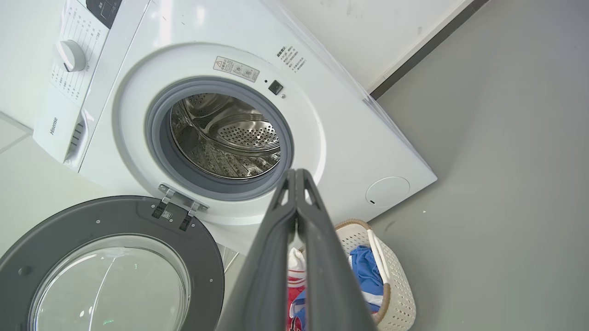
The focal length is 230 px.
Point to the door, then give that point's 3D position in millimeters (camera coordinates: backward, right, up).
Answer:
(110, 266), at (-477, -395, -226)

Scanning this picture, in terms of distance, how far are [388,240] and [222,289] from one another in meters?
0.473

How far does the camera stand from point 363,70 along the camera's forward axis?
0.971 m

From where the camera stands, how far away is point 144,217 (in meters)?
0.550

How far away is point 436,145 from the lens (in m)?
0.665

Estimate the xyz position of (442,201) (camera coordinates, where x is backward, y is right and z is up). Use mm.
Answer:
(-563, 375, -97)

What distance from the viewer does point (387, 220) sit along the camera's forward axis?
657mm

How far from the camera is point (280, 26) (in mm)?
366

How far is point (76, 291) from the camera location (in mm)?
437

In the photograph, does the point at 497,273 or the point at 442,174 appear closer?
the point at 497,273

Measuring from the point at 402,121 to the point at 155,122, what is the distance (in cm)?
78.5

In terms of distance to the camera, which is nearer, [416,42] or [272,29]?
[272,29]

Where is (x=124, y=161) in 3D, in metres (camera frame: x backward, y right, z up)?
(-0.539, -0.404, 0.003)

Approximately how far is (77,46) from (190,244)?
0.484m

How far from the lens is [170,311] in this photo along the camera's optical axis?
1.719 feet

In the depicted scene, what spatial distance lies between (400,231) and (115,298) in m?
0.692

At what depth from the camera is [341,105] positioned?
1.465 feet

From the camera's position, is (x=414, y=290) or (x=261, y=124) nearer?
(x=414, y=290)
